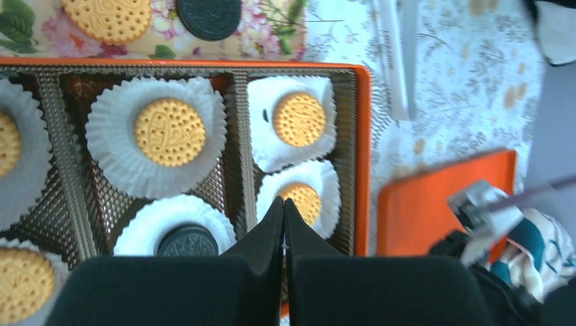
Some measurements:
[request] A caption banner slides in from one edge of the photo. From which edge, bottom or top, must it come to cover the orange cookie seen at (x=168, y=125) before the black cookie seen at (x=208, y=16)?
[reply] bottom
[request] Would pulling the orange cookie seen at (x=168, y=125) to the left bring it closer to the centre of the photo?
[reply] no
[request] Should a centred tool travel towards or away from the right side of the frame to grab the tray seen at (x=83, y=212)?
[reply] away from
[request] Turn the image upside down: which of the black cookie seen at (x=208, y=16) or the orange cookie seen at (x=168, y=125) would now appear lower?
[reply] the black cookie
